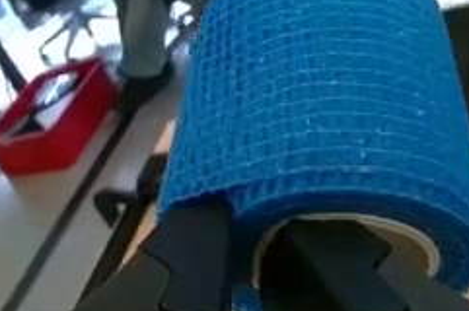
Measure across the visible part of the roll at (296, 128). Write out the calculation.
Physical size ≈ 4.8 cm
Opposite edges: (175, 145), (464, 105)
Size in the image = √((464 − 175)² + (145 − 105)²) = 292 px
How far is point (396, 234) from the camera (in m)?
0.090
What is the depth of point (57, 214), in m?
2.368
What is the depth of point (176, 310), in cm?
6.2
